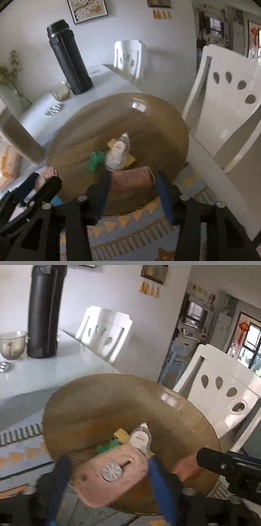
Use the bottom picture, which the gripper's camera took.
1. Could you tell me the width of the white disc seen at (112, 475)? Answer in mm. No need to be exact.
14 millimeters
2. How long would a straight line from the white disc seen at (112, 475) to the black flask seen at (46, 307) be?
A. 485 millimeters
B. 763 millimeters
A.
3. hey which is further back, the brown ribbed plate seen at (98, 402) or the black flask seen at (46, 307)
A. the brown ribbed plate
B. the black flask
B.
